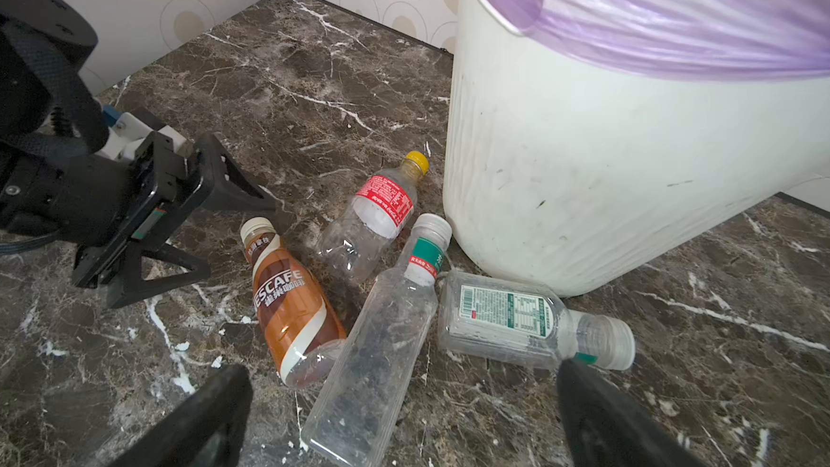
Q: If the wrist camera were rolled a half turn about its viewing axis before the shot, which side of the brown-orange plastic bottle at (301, 325) would the white cap at (427, 221) appear on, left or right?
a. right b. left
A: b
Q: Does nudging the white cap at (427, 221) on its left side, as the camera sees it, move it closer or farther, relative to the brown-orange plastic bottle at (301, 325)?
a. closer b. farther
A: b
Q: If y increases upward from the bottom of the image, is the y of the brown-orange plastic bottle at (301, 325) minus the y of the yellow-capped bottle at (355, 239) positive or negative?
a. negative b. positive
A: a
Q: Working left-to-right across the frame, which of the label at (513, 310) and the yellow-capped bottle at (355, 239) gets handled last, the yellow-capped bottle at (355, 239) or the label at (513, 310)?
a. the yellow-capped bottle b. the label
A: b
